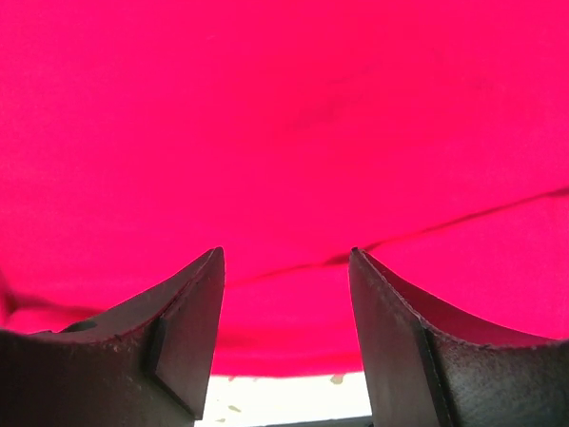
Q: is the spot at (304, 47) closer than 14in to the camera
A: Yes
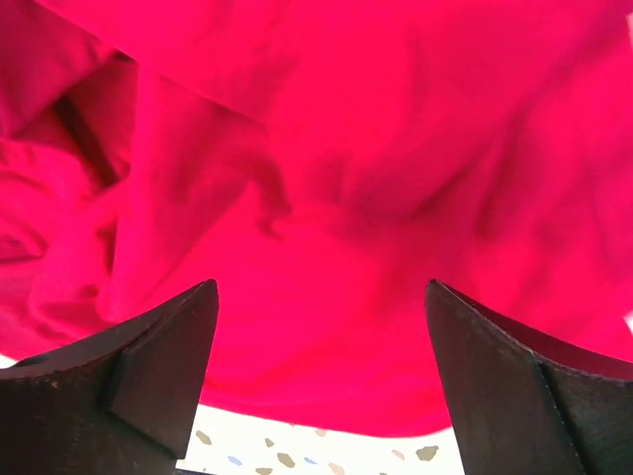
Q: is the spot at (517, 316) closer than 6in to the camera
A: No
